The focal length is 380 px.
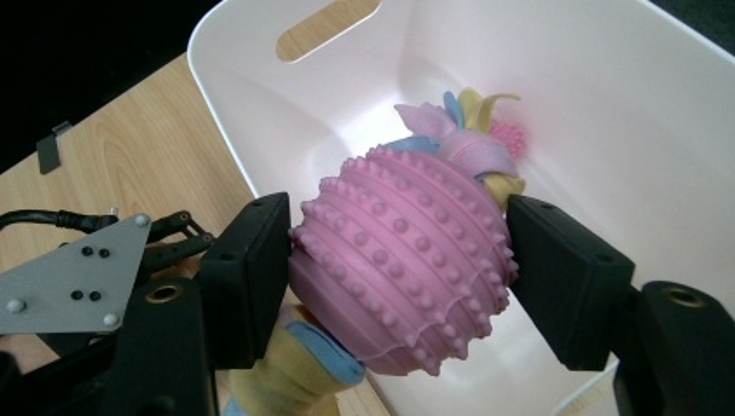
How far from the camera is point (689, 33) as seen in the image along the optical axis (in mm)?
151

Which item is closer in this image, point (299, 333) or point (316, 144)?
point (299, 333)

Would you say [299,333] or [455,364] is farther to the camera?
[455,364]

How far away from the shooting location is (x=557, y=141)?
0.26m

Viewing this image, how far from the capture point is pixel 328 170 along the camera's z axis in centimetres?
31.7

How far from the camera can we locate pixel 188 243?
0.26 meters

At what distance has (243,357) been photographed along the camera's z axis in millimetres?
71

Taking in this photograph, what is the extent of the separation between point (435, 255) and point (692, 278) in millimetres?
190

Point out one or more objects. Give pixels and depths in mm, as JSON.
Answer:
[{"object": "white bin", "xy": [657, 111], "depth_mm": 180}, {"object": "wooden worktop", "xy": [130, 156], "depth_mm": 368}, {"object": "pink ball", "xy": [403, 260], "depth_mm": 75}]

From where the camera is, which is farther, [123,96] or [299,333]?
[123,96]

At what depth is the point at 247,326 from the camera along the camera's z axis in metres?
0.07

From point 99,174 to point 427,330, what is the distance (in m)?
0.40

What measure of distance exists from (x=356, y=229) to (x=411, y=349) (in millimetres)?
26

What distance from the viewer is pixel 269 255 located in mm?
79

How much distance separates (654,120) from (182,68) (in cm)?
41.7

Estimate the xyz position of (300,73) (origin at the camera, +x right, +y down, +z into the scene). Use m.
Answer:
(-0.048, -0.097, 0.273)

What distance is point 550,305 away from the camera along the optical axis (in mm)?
80

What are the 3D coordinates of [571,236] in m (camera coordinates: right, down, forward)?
(0.042, 0.006, 0.076)
